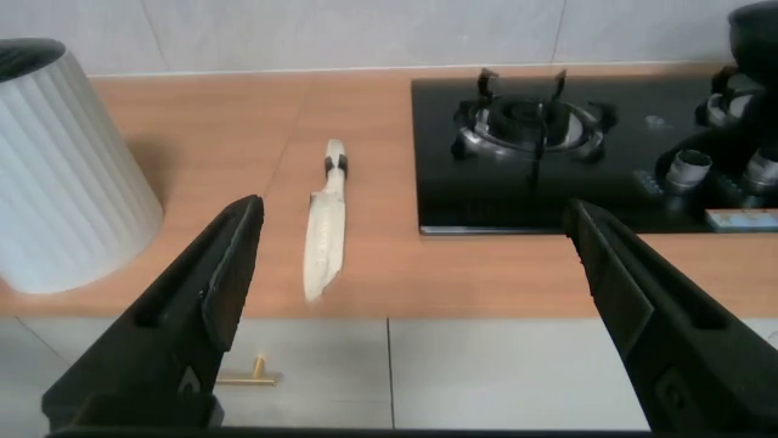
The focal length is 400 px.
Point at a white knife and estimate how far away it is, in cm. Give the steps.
Pixel: (325, 235)
Edge pixels: (308, 219), (344, 222)
Apparent size = √((344 − 308)² + (222 − 219)²) = 36 px
Real size ≈ 3.8 cm
Depth = focal length × real size / apparent size = 400 × 3.8 / 36 = 42.2 cm
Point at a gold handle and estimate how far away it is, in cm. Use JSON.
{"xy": [258, 381], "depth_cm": 47.4}
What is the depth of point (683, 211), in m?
0.438
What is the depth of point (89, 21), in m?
0.756
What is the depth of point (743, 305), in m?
0.349
